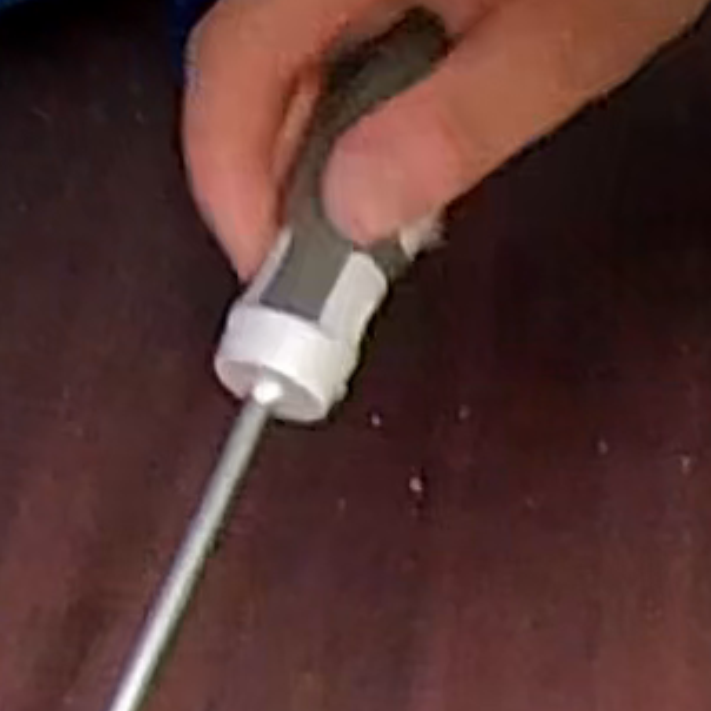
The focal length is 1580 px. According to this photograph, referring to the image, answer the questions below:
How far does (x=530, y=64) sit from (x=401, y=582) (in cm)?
11.0

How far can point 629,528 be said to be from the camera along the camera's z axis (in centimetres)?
32.1

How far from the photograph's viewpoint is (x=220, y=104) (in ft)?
0.881

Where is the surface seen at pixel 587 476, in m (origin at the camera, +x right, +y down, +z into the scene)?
(0.048, 0.025, 0.327)

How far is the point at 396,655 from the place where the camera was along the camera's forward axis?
0.313 meters

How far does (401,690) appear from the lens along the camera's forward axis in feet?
1.014

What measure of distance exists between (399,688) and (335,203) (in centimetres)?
10.2

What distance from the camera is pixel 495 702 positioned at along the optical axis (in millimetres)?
306

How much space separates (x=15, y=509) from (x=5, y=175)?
92 mm

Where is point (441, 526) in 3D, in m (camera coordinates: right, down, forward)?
(0.018, 0.035, 0.326)

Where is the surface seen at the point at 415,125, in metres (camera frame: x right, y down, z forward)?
(0.010, -0.039, 0.264)

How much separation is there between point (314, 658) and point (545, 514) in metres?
0.055

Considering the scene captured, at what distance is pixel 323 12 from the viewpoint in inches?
10.47

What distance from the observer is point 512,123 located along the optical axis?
26.8 cm

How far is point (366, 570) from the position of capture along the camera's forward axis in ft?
1.057

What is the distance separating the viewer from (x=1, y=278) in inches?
14.61
